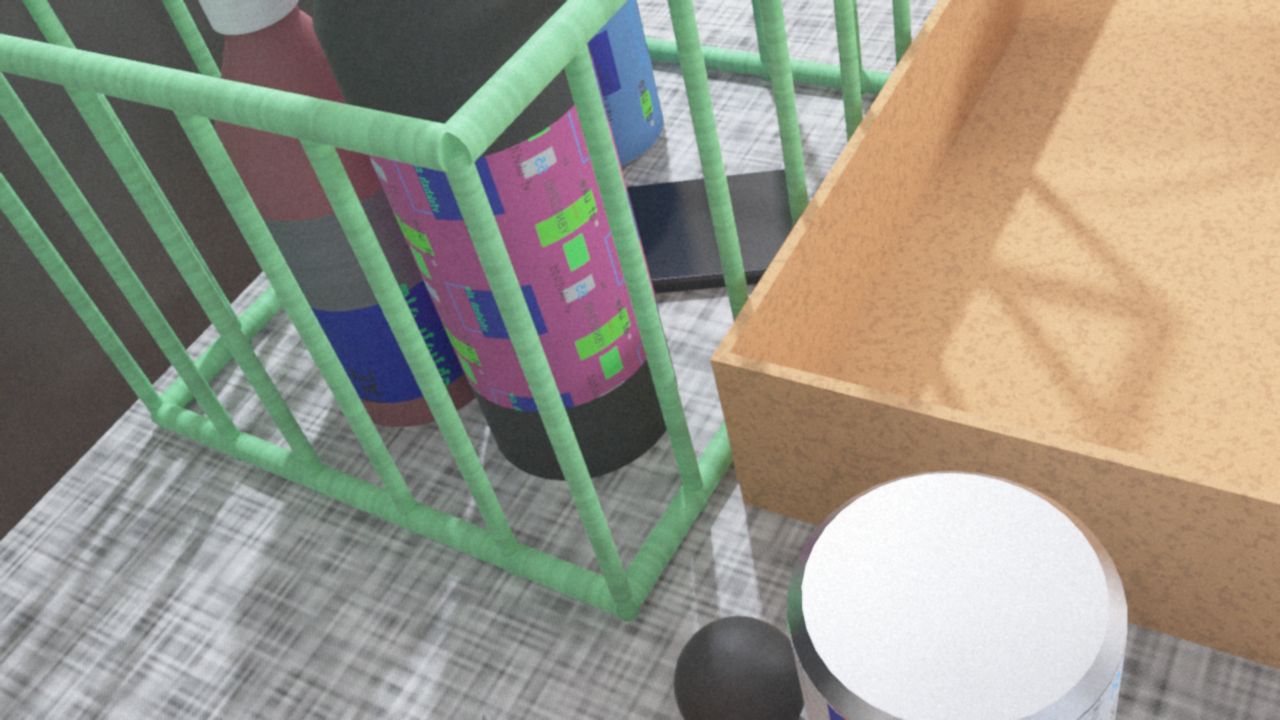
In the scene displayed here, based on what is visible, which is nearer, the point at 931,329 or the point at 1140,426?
the point at 1140,426

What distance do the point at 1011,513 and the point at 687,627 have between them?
0.153 metres

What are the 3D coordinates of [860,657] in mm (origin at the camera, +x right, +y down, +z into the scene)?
(48, 65, 268)

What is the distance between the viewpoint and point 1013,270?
489 millimetres

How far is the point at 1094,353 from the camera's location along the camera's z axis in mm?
452

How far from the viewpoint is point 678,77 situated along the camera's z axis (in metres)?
0.637

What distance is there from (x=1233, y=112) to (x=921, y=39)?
151 millimetres

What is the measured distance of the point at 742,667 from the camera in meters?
0.352

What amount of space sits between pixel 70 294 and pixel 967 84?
384mm

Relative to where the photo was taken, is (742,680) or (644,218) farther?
(644,218)

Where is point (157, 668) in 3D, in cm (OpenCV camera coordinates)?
(-17.3, 11.1, 44.2)

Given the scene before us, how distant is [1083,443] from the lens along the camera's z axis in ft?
1.108

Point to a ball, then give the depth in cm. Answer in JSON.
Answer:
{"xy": [738, 673], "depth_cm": 35.2}

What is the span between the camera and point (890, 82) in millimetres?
470

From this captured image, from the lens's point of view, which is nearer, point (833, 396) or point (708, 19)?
point (833, 396)

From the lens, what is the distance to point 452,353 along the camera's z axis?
485 millimetres

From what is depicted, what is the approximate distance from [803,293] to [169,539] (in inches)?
10.42

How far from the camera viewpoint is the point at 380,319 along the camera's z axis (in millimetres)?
459
